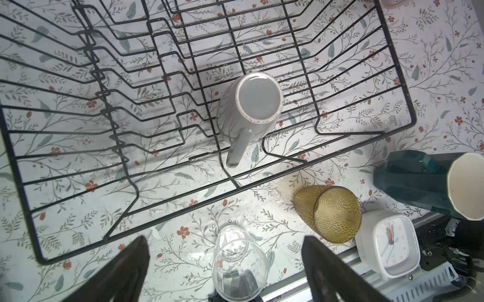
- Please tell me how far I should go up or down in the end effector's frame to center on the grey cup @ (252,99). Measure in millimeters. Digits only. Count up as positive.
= +52
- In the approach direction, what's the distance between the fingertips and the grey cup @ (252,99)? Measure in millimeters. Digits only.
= 118
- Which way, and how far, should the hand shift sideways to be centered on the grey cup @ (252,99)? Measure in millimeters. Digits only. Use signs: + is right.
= +24
